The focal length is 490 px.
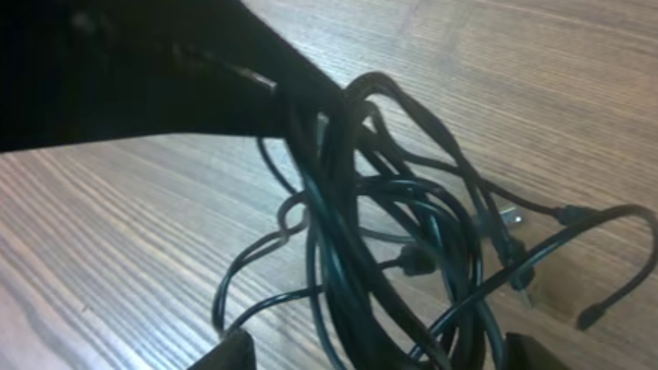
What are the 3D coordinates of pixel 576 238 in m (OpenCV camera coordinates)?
(0.135, 0.029, 0.253)

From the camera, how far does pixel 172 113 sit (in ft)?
0.239

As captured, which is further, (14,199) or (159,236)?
(14,199)

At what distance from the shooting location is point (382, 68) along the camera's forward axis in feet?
1.062

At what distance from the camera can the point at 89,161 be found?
16.07 inches

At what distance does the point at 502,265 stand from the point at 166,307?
0.744ft

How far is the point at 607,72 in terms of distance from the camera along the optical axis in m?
0.265

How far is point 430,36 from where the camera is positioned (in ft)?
1.033

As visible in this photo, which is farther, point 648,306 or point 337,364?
point 337,364

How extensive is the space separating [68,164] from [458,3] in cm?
32.9

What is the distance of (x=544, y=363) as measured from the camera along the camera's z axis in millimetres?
75

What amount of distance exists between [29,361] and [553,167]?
39.2 cm

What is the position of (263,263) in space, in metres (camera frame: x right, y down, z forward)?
(-0.041, 0.051, 0.325)

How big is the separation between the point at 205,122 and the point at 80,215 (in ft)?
1.194

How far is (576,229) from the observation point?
9.99 inches

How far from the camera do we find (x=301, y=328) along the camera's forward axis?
0.999ft

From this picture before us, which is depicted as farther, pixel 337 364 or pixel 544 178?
pixel 337 364

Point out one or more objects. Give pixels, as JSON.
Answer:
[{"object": "cables", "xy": [329, 248]}]
